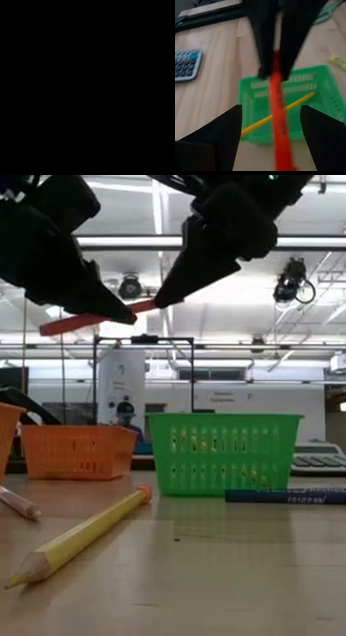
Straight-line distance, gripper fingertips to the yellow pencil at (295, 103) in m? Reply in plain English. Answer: The yellow pencil at (295, 103) is 0.162 meters away.
